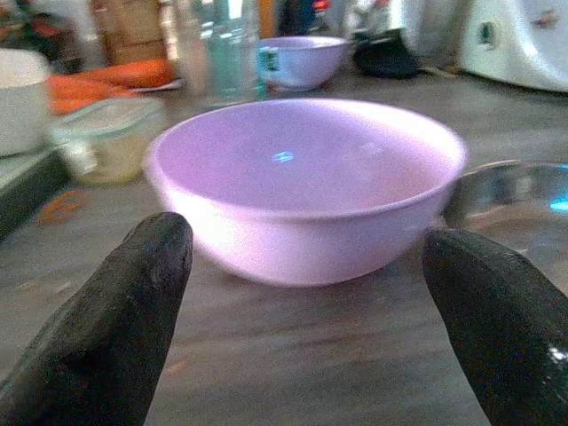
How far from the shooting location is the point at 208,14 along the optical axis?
1.040ft

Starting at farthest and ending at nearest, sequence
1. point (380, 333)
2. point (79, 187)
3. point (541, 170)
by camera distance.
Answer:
point (79, 187), point (541, 170), point (380, 333)

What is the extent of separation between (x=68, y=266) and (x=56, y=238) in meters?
0.03

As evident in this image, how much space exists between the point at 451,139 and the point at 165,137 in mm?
137

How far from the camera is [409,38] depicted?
587 millimetres

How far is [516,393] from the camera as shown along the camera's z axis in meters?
0.06

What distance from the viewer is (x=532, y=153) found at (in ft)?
1.01

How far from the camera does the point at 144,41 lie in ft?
1.80

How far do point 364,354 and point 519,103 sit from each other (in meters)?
0.43

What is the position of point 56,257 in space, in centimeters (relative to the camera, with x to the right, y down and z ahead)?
(-13.1, 2.6, 20.2)

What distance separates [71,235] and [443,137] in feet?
0.72

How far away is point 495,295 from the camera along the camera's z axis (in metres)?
0.07

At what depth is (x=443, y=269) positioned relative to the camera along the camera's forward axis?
9.1 cm

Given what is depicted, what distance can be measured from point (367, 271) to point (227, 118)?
0.12m

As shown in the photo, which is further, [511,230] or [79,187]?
[79,187]

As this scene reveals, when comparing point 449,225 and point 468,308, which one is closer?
point 468,308

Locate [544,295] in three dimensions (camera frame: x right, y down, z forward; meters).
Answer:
(0.045, 0.015, 0.064)

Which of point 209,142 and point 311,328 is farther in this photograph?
point 209,142

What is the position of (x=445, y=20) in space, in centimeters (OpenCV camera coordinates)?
(25.7, -31.5, 59.0)

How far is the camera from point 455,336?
3.35 inches

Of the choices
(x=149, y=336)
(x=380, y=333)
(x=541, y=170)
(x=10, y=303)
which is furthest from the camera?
(x=541, y=170)

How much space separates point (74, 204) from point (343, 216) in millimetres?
217

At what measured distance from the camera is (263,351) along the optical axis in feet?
0.48
